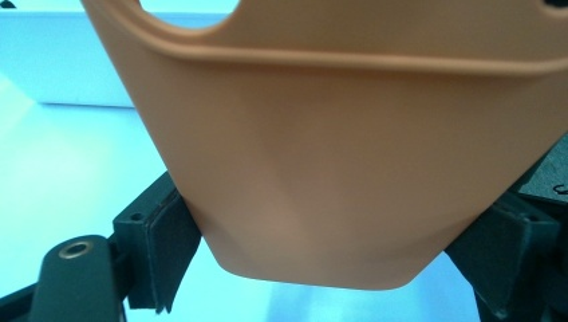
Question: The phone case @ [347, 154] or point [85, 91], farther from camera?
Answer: point [85, 91]

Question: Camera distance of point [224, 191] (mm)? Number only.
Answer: 65

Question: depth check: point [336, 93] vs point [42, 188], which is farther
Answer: point [42, 188]

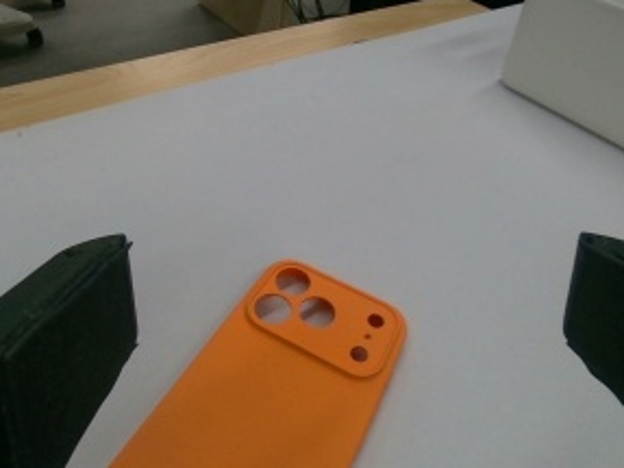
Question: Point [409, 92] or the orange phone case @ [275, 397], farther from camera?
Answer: point [409, 92]

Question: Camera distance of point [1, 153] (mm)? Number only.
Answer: 282

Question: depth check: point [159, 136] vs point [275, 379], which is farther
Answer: point [159, 136]

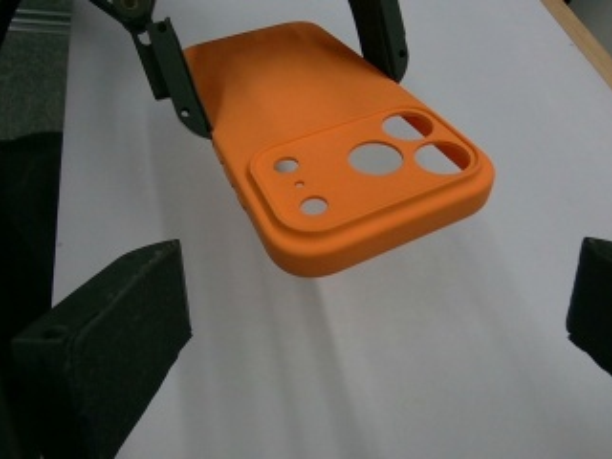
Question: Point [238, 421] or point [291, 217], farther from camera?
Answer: point [238, 421]

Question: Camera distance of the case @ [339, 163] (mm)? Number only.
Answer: 130

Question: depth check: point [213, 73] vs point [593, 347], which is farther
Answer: point [213, 73]

